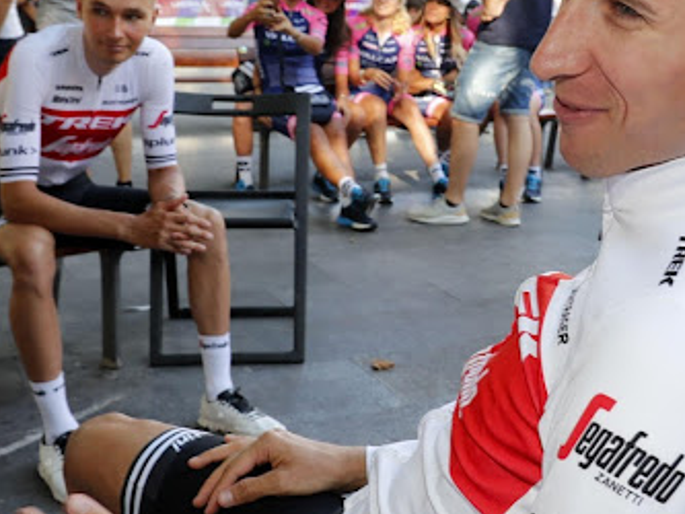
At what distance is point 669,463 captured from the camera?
1022 millimetres

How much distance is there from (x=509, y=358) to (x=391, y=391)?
9.75ft

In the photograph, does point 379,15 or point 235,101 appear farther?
point 379,15

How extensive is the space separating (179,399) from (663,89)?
326 cm

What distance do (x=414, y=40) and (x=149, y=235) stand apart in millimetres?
4945

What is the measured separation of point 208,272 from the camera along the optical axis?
4.05 meters

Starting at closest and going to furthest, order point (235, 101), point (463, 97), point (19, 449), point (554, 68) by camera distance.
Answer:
point (554, 68), point (19, 449), point (235, 101), point (463, 97)

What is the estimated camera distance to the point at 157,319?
455 centimetres

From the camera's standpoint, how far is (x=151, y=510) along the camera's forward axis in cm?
188

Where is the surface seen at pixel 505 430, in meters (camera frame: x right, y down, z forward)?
(0.19, 0.20, 1.31)

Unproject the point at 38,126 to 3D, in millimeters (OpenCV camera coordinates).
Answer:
(-1012, -435, 3842)

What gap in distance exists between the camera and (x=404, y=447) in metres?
1.68

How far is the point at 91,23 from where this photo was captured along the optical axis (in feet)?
12.6

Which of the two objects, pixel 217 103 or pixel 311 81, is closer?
pixel 217 103

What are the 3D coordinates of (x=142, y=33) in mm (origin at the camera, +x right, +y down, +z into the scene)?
(-679, -763, 3921)

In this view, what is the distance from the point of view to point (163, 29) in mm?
9810

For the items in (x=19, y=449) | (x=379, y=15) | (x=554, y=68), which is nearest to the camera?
(x=554, y=68)

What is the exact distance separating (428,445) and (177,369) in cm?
324

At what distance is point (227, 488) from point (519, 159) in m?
5.58

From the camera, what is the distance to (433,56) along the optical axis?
960 cm

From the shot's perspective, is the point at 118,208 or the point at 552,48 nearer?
the point at 552,48

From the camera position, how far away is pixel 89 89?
3990 mm

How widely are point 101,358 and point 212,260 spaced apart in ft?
2.95
